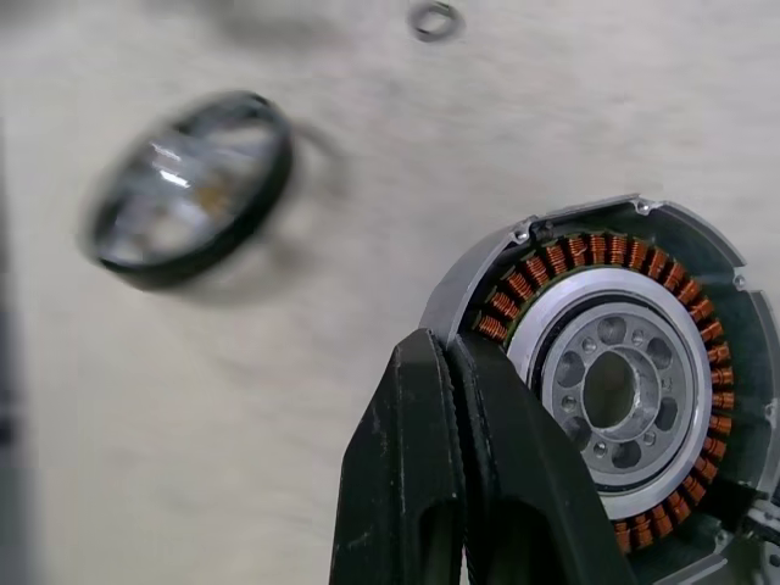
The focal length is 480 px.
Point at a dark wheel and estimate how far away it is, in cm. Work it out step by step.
Position in the image: (190, 190)
Endpoints: (120, 274), (269, 104)
Apparent size = sqrt((269 - 120)^2 + (274 - 104)^2) = 226 px
Real size: about 8.1 cm
Depth = focal length * real size / apparent size = 480 * 8.1 / 226 = 17.2 cm
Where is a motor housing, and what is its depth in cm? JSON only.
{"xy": [620, 389], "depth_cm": 11.1}
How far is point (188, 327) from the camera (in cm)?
16.9
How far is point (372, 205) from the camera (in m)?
0.176
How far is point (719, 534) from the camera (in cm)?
10.7
